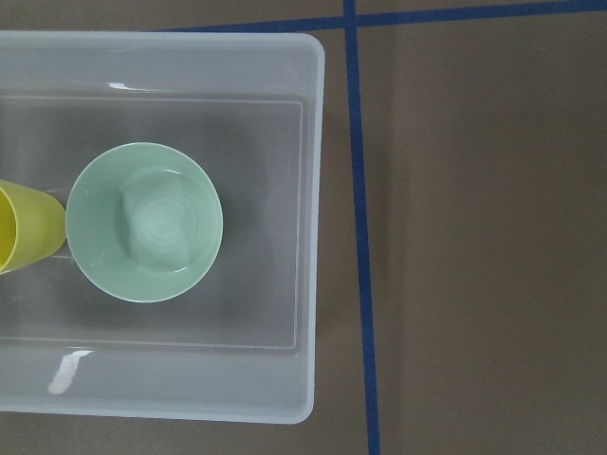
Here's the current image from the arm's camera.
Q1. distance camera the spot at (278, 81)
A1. 34.1 cm

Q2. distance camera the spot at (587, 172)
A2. 36.4 cm

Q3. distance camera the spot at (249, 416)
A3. 27.9 cm

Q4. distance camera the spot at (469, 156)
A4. 36.7 cm

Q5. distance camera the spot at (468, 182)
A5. 36.7 cm

